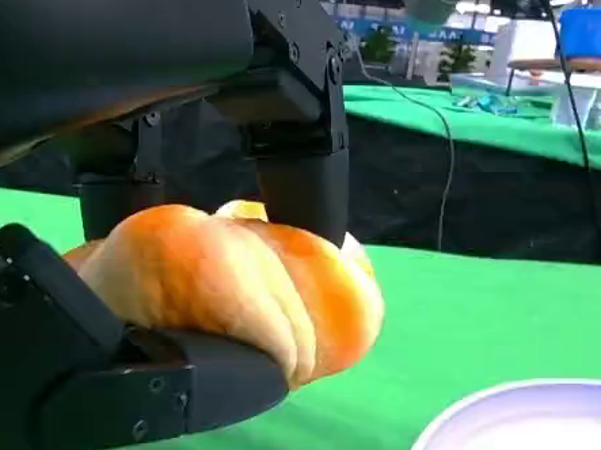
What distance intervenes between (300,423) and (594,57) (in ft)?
2.65

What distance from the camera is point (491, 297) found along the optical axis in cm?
38.3

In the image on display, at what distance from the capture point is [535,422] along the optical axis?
21.5cm

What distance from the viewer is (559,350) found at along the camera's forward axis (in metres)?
0.32

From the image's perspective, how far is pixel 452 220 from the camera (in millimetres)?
772

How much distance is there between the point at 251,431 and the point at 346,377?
64 millimetres

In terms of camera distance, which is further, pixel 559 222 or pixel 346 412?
pixel 559 222

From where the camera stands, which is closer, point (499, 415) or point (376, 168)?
point (499, 415)

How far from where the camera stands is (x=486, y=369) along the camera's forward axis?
0.29m

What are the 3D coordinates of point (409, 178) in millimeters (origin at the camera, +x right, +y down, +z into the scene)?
(151, -66, 761)

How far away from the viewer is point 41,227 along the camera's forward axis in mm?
419

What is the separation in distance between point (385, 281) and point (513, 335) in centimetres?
9.5

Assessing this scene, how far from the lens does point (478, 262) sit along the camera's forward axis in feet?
1.48

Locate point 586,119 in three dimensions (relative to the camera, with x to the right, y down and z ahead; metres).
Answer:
(0.394, -0.146, 0.760)

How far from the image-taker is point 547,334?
1.095 ft

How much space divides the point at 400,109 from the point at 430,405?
0.56 metres

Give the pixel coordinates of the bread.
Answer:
[229, 281]
